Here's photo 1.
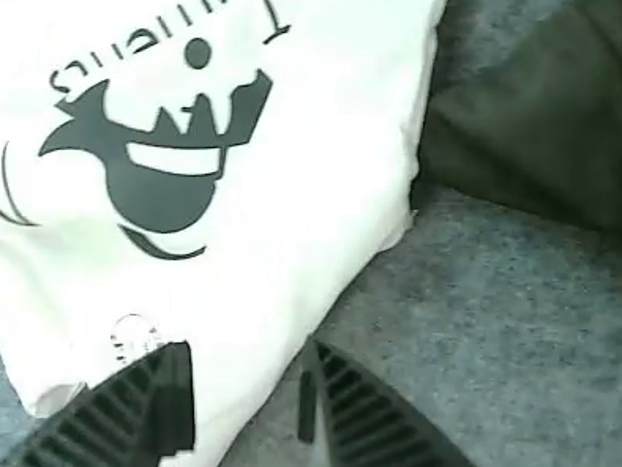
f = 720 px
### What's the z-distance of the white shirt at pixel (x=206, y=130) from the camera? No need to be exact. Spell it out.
twenty-three centimetres

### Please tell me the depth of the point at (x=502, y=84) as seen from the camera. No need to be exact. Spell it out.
twenty-three centimetres

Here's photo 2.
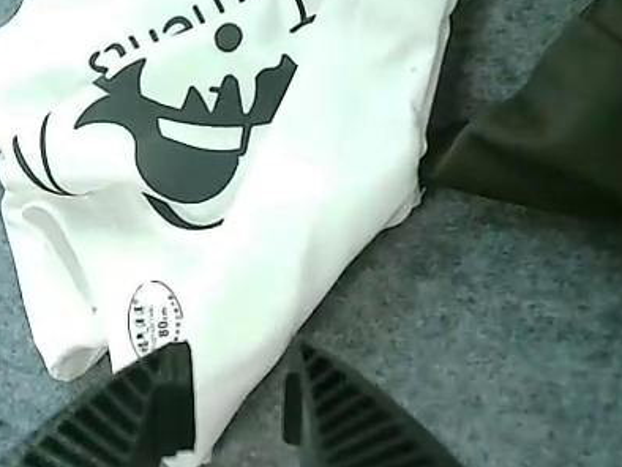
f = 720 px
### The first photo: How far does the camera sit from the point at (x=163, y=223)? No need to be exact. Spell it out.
twenty-three centimetres

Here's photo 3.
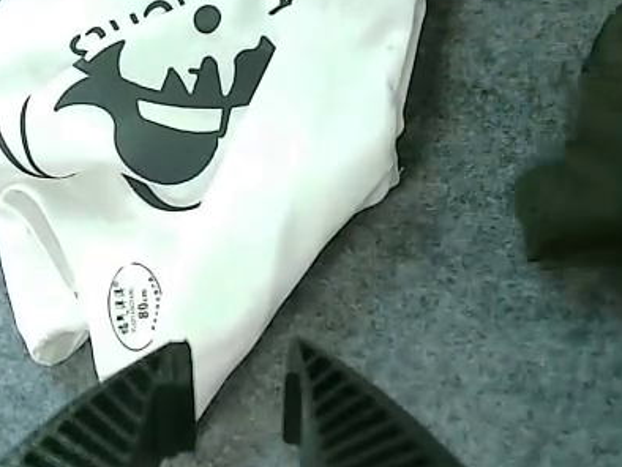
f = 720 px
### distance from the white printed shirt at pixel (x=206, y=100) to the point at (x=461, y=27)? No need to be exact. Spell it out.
nine centimetres

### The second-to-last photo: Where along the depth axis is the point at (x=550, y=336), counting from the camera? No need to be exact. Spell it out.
twenty-four centimetres

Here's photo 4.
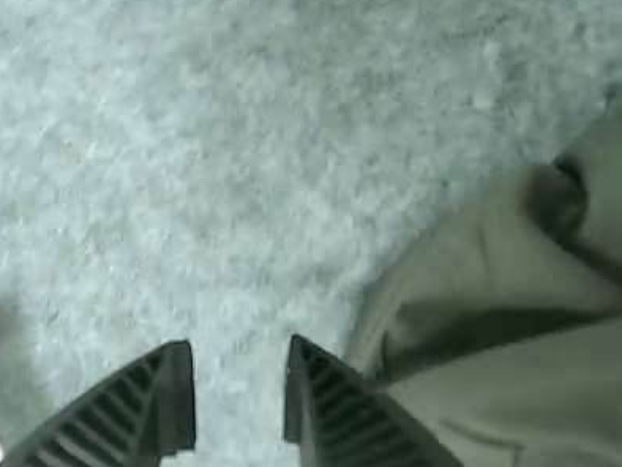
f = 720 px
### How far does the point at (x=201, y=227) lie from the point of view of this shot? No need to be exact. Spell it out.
twenty centimetres

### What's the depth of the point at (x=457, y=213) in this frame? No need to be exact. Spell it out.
twenty centimetres

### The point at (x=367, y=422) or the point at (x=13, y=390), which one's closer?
the point at (x=367, y=422)

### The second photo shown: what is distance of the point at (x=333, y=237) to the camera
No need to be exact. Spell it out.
twenty-three centimetres

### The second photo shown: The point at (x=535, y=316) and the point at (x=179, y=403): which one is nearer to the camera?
the point at (x=179, y=403)

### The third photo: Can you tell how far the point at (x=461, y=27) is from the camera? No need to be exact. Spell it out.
twenty-five centimetres

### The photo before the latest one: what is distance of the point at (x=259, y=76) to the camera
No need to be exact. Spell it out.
twenty-five centimetres

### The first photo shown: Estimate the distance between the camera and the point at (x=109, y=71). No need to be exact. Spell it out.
twenty-three centimetres

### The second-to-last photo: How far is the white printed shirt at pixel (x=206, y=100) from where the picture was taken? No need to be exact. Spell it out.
twenty-five centimetres

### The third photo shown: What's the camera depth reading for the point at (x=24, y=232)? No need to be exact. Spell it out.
twenty-six centimetres

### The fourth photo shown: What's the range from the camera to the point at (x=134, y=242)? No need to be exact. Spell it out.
twenty-one centimetres

